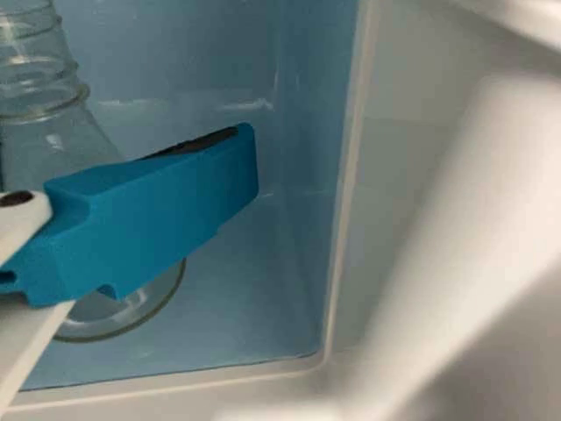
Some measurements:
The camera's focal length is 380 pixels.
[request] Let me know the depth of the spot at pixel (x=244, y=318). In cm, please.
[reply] 20.6
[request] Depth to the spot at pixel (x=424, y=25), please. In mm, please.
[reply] 72
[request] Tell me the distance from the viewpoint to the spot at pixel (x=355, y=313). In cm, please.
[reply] 13.0
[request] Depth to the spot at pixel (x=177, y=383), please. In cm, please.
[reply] 18.3
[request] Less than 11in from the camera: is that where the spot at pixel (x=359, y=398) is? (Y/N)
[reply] Y
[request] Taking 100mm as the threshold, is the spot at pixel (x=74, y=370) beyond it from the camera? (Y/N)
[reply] Y
